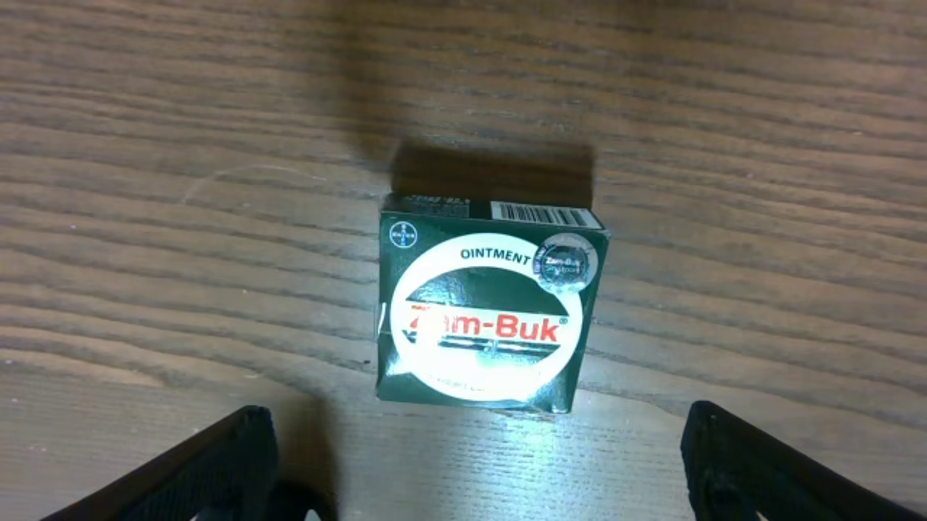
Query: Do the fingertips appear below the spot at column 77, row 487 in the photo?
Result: no
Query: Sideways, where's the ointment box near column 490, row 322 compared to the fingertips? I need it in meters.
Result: 0.007 to the right
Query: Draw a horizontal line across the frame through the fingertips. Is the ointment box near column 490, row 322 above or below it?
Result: above
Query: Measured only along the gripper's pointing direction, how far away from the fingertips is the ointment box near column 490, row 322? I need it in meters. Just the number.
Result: 0.044
